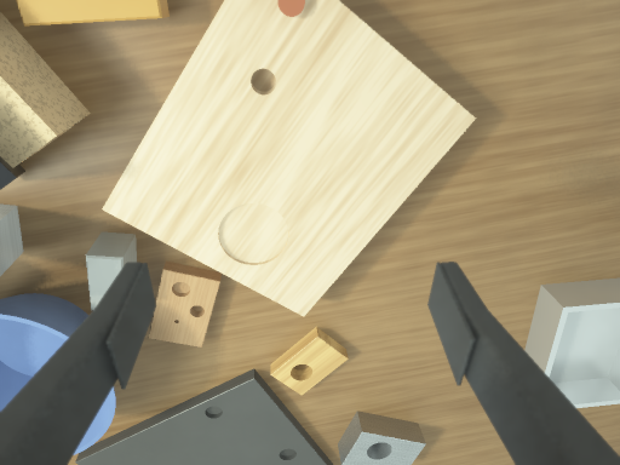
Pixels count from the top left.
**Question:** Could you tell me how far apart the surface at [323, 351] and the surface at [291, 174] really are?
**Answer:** 18.5 cm

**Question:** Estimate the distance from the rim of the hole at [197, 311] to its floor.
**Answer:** 0.8 cm

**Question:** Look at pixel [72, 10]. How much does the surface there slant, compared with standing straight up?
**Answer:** 90°

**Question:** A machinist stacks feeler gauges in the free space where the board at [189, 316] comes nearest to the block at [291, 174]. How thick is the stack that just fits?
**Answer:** 1.8 cm

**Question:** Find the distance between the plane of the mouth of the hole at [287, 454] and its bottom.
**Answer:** 0.5 cm

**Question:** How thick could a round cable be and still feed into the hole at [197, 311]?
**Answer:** 1.3 cm

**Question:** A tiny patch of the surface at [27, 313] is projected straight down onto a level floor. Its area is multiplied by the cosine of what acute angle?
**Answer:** 68°

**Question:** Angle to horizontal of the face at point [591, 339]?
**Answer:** 0°

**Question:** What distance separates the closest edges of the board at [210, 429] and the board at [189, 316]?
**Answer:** 5.8 cm

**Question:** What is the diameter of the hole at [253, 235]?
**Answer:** 5.2 cm

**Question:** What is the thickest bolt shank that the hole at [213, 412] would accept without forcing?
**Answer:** 1.7 cm

